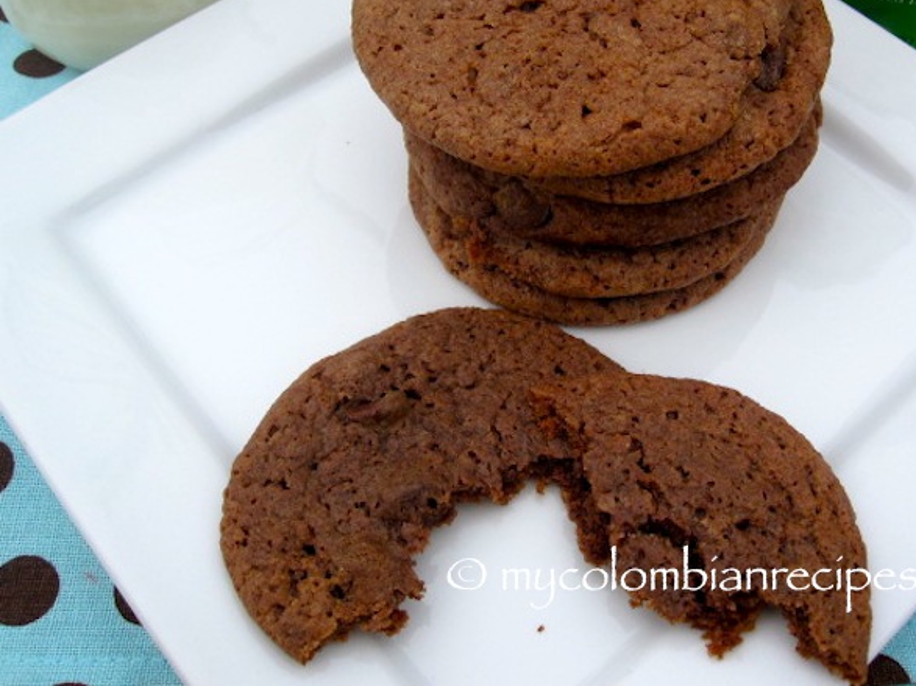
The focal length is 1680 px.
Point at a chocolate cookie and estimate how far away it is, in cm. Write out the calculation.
Pixel: (600, 219)
Edge pixels: (437, 203), (796, 181)
Apparent size = sqrt((796 - 437)^2 + (203 - 181)^2) = 360 px
True size ≈ 7.2 cm
Depth = focal length * true size / apparent size = 1680 * 7.2 / 360 = 33.6 cm
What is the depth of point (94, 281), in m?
0.36
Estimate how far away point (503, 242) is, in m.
0.35
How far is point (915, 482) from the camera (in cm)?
33.3
